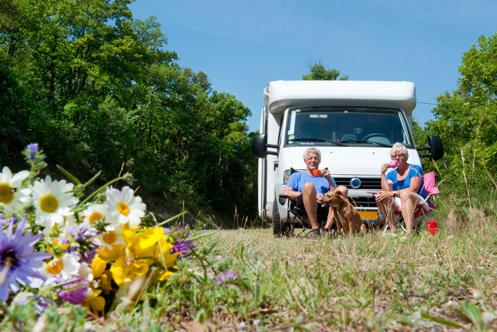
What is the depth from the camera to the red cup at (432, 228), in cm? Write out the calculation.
Edge pixels: (432, 220), (432, 234)
Real size across the line of sight ~ 16.3 cm
Apparent size = 234 - 220 = 14 px
Focal length ~ 390 px
Depth = focal length * real size / apparent size = 390 * 16.3 / 14 = 454.1 cm
